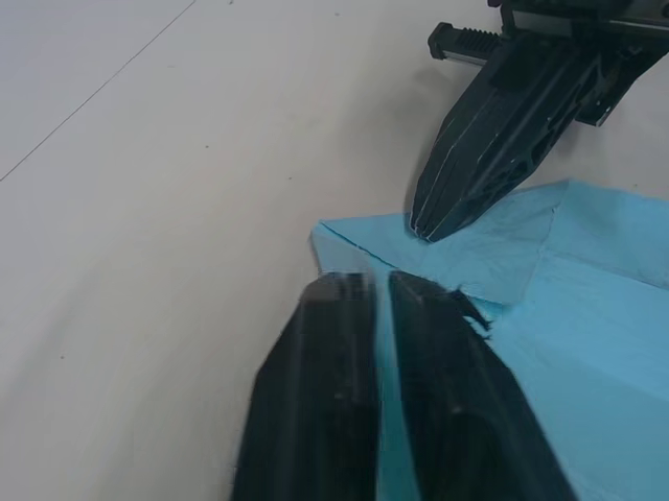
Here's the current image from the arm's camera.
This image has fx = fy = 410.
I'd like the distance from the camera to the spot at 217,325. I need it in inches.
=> 4.7
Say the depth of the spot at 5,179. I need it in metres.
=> 0.166
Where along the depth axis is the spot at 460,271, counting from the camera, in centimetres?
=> 11.8
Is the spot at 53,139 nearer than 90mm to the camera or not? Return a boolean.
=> False
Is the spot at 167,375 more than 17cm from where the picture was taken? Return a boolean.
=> False
